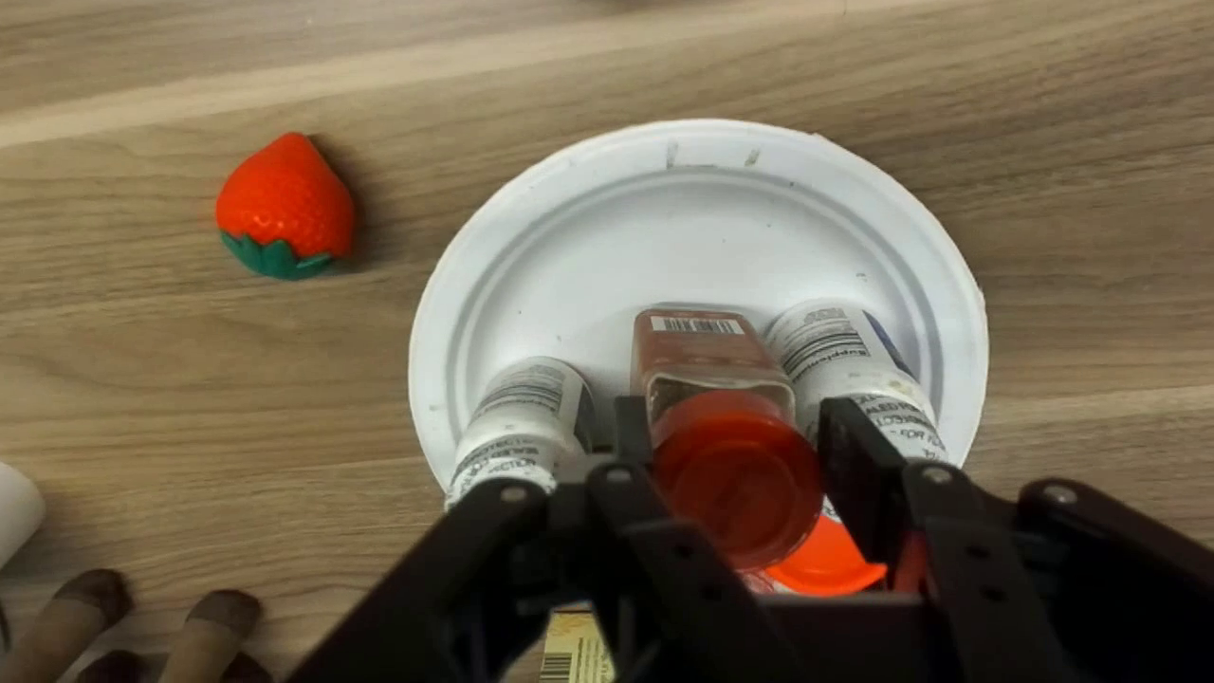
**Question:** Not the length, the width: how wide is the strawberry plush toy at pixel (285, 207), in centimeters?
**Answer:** 4.2 cm

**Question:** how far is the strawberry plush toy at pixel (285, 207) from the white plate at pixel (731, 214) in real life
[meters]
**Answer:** 0.150 m

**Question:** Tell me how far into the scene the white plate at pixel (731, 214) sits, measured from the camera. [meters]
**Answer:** 0.250 m

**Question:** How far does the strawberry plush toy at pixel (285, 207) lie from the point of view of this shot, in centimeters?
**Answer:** 22.2 cm

